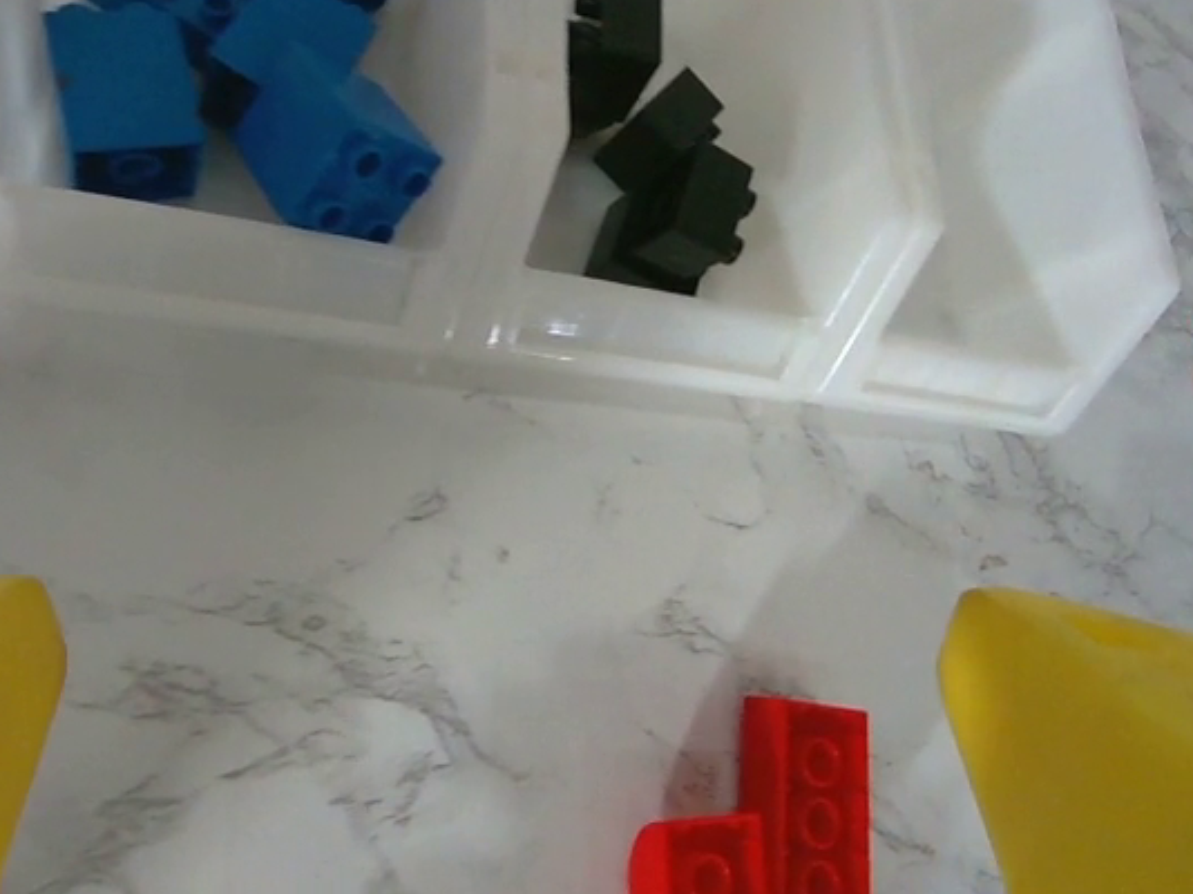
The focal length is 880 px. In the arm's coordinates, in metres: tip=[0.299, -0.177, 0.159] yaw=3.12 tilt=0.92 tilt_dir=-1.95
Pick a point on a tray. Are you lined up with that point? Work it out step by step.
Tray: pixel (450, 314)
Spot straight below the gripper: (259, 638)
Error right in the picture ≈ 0.033 m
Error up in the picture ≈ 0.081 m
Picture right, in the arm's axes = (cos(yaw), sin(yaw)) = (cos(3.12), sin(3.12)) = (-1.000, 0.022)
Picture up, in the arm's axes = (-sin(yaw), cos(yaw)) = (-0.022, -1.000)
Move = error right × picture right + error up × picture up = 0.033 × (-1.000, 0.022) + 0.081 × (-0.022, -1.000) = (-0.035, -0.080) m
New position = tip + move = (0.299, -0.177) + (-0.035, -0.080) = (0.264, -0.257) m
Length of the move = √((-0.035)² + (-0.080)²) = 0.087 m
Lined up (within 0.02 m)? 0.087 ≥ 0.02, so no
